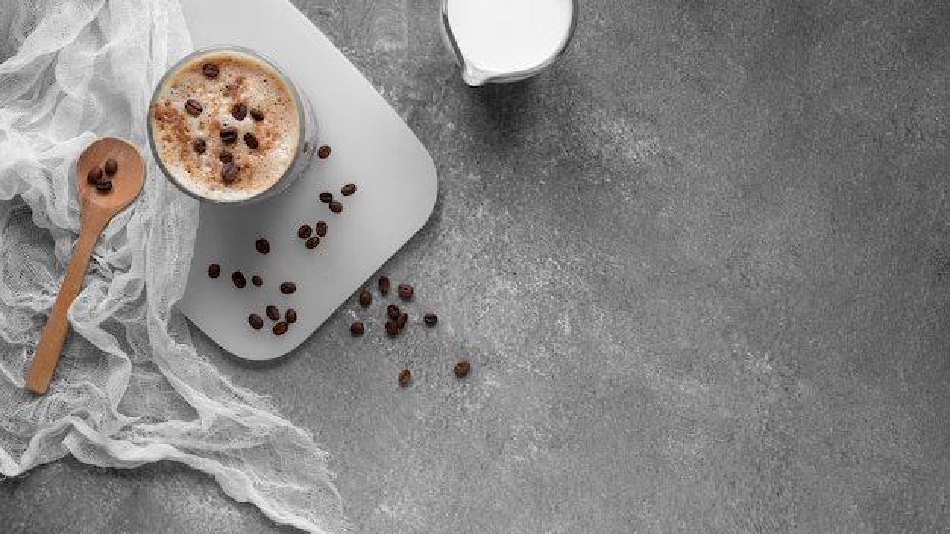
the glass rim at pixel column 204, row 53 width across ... 0.090 m.
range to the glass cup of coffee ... 0.874 m.
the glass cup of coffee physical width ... 0.089 m.
